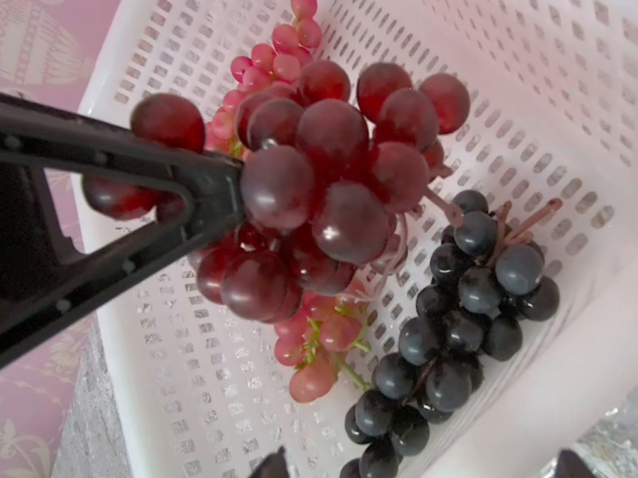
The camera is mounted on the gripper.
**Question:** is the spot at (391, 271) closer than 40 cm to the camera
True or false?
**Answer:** true

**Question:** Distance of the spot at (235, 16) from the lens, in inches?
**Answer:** I'd say 12.5 in.

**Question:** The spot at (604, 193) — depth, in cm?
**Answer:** Roughly 17.0 cm.

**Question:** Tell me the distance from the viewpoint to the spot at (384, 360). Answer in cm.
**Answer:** About 19.1 cm from the camera.

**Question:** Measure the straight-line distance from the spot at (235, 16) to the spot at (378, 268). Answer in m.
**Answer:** The distance is about 0.200 m.

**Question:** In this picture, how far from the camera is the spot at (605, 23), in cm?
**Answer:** I'd say 10.6 cm.

